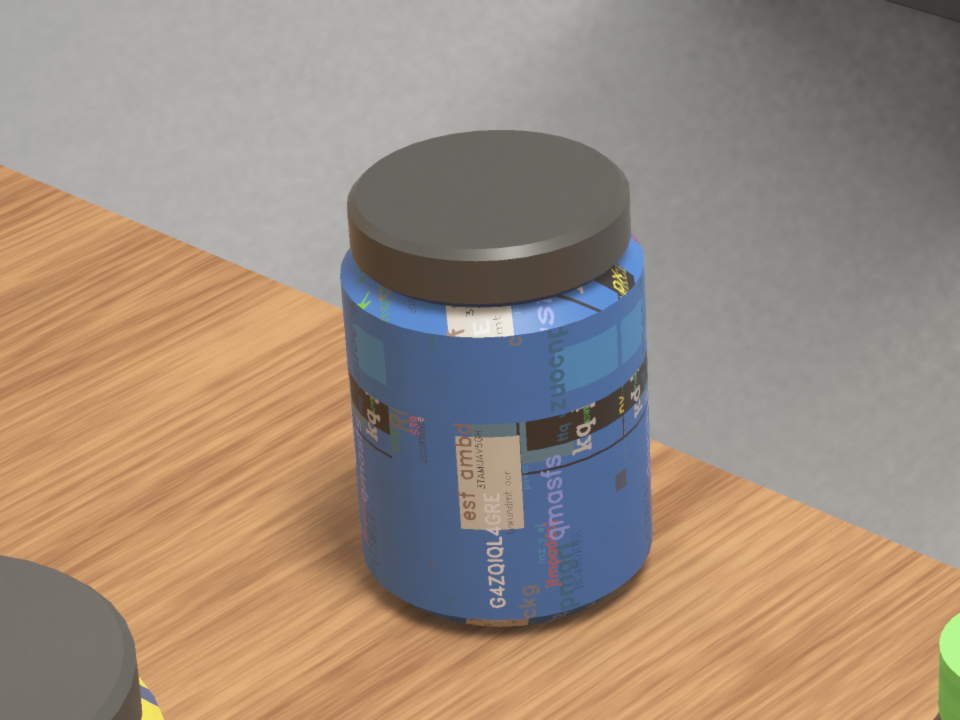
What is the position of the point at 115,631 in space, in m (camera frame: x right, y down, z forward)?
(-0.066, 0.049, 0.588)

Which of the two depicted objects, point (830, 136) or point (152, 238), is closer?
point (152, 238)

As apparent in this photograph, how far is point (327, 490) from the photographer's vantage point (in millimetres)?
843

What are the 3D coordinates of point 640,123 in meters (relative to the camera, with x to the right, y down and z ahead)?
(0.134, -0.198, 2.730)

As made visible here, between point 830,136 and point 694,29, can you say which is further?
point 694,29

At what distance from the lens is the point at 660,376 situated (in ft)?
7.74

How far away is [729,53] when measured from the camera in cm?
284.4

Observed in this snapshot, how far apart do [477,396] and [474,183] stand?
0.171ft

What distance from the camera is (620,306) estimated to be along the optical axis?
75.2cm

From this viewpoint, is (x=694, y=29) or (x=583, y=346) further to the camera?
(x=694, y=29)

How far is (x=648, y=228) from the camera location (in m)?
2.56

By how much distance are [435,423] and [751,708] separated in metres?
0.10

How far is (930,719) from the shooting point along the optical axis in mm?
743

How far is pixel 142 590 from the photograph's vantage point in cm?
80.7

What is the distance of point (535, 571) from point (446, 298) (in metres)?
0.07

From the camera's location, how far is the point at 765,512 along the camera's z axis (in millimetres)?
823

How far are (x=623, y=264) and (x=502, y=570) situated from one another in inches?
3.07
